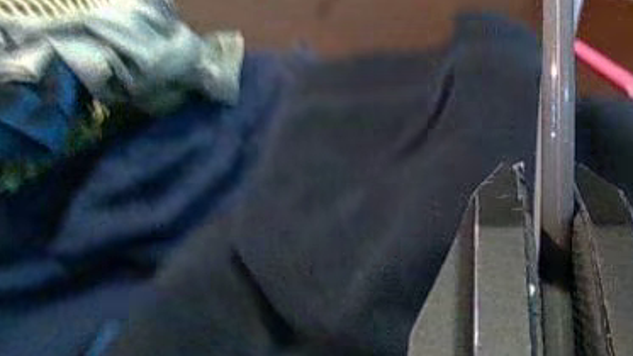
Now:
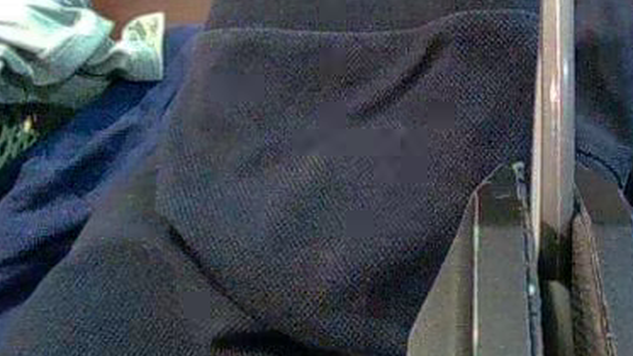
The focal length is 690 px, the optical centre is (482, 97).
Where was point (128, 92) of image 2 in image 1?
[202, 110]
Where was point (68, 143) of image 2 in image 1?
[145, 151]
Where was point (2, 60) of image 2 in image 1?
[109, 65]
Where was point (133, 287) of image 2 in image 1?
[255, 339]
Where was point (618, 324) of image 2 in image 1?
on the gripper
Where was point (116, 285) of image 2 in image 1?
[240, 334]
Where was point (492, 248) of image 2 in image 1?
on the gripper
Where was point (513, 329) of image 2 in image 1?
on the gripper
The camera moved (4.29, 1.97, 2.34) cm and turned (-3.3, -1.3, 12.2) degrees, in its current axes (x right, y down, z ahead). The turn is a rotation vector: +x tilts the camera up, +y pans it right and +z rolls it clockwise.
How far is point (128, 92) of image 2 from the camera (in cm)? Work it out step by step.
Match in image 1: (202, 110)
Lens distortion: small
Corrected for the turn = (202, 110) rotated by (3.3, 1.3, -12.2) degrees = (225, 127)
Shift in x = 225 − 128 = 97 px
Pixels from centre = 225 − 482 = -257 px
Depth = (focal length × move right − pixels from centre × move ahead) / shift = (690 × 4.29 − (-257) × 2.34) / 97 = (2960.1 − (-601.38)) / 97 = 3561.48 / 97 = 36.7 cm
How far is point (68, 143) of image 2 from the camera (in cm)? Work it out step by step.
Match in image 1: (145, 151)
Lens distortion: small
Corrected for the turn = (145, 151) rotated by (3.3, 1.3, -12.2) degrees = (180, 178)
Shift in x = 180 − 68 = 112 px
Pixels from centre = 180 − 482 = -302 px
Depth = (focal length × move right − pixels from centre × move ahead) / shift = (690 × 4.29 − (-302) × 2.34) / 112 = (2960.1 − (-706.68)) / 112 = 3666.78 / 112 = 32.7 cm
